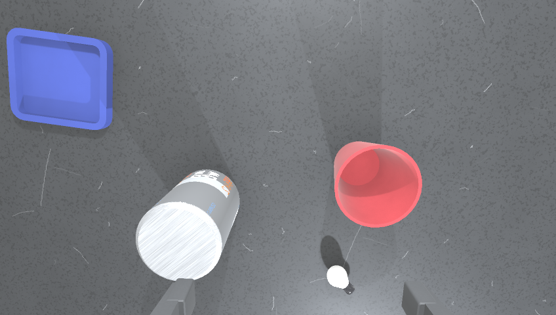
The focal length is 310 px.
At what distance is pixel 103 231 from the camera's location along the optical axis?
38.0 centimetres

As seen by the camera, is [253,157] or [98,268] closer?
[253,157]

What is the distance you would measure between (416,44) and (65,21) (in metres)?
0.369

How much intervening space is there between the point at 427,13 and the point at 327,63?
0.111 m

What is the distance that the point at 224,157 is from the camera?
1.163 feet

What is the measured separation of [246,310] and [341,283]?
131 millimetres

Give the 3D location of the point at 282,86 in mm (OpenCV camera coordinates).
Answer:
(5, -76, 335)

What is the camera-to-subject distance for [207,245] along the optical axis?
0.259m

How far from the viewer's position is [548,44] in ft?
1.044

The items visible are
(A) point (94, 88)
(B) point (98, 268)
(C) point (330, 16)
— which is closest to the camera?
(C) point (330, 16)

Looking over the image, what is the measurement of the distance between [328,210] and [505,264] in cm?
22.5

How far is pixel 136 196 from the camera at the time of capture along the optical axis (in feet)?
1.208

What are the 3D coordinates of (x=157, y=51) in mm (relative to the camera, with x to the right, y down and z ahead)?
(-128, -113, 330)

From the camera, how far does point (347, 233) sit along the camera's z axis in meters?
0.371

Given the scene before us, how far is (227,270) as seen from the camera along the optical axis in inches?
15.25

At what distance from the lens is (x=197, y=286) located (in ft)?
1.292

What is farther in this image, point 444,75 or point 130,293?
point 130,293
